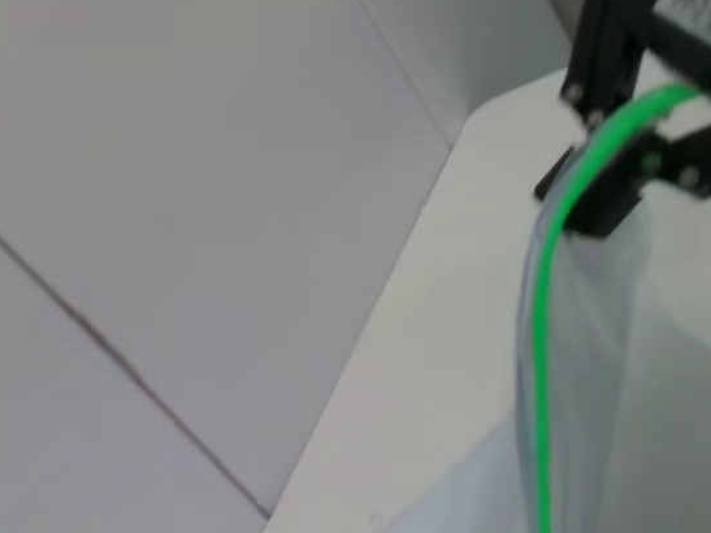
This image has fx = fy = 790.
Input: I need to know which of point column 65, row 174 and point column 289, row 466 is farther from the camera.
A: point column 289, row 466
B: point column 65, row 174
Output: A
Input: camera to point column 77, row 152 distance pls
A: 5.0 cm
B: 10.0 cm
C: 39.9 cm
D: 20.0 cm
Output: C
Input: Say which is more distant from the camera: point column 312, row 115 or point column 213, row 464.
A: point column 213, row 464
B: point column 312, row 115
Output: B
Input: Find the depth of point column 638, row 143.
A: 56.2 cm
B: 30.2 cm
C: 16.3 cm
Output: C
Input: Need depth of point column 267, row 194 from the camera.
A: 50.5 cm
B: 79.6 cm
Output: A
Input: Tell me the distance between point column 213, row 464 and point column 65, row 174.
A: 17.1 cm
B: 30.2 cm
C: 53.3 cm
Output: A
